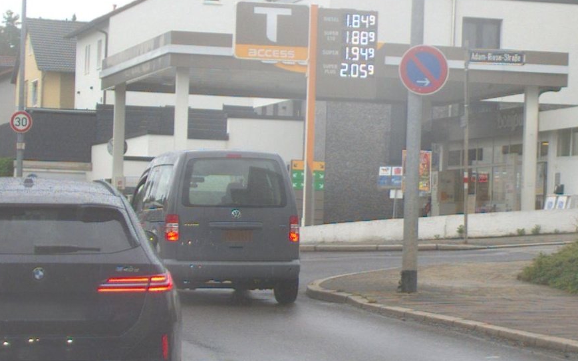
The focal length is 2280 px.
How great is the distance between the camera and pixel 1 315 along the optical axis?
12.8m

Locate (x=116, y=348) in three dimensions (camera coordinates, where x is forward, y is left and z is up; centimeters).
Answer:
(1296, 98, -95)

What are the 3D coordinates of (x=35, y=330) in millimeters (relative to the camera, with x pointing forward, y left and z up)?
(12863, 1434, -845)

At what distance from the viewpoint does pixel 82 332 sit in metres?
12.8

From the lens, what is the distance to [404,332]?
22010 millimetres

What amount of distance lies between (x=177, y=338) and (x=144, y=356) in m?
0.21

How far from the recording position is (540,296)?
27.1 meters

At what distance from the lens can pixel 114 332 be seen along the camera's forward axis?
13.0 metres

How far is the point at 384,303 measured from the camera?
26.5 meters

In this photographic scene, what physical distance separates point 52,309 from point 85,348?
0.30m

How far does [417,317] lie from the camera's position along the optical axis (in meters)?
24.0

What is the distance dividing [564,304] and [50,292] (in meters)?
13.2

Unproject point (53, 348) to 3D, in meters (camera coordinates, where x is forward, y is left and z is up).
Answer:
(12.92, 1.34, -0.94)

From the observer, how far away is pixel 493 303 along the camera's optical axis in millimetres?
25755

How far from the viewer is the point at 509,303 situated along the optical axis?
25.7 m
